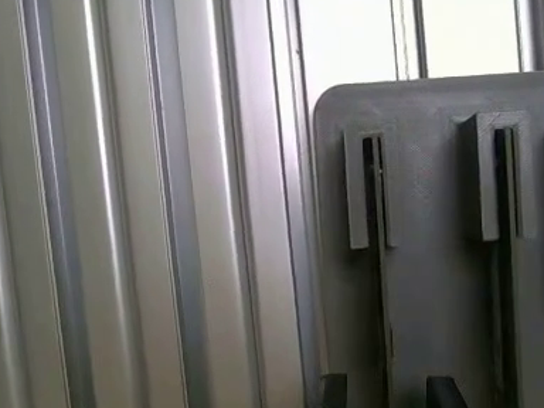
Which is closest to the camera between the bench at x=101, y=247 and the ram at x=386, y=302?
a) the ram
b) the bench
a) the ram
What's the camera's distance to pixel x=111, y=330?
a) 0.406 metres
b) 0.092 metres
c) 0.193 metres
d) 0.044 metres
c) 0.193 metres
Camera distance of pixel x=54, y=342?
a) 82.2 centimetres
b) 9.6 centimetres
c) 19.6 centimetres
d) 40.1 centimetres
c) 19.6 centimetres
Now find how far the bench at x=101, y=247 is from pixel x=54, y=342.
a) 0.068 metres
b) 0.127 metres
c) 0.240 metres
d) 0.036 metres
d) 0.036 metres
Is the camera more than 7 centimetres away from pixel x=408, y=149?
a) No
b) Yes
b) Yes
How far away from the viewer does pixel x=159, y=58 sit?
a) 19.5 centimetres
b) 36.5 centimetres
a) 19.5 centimetres
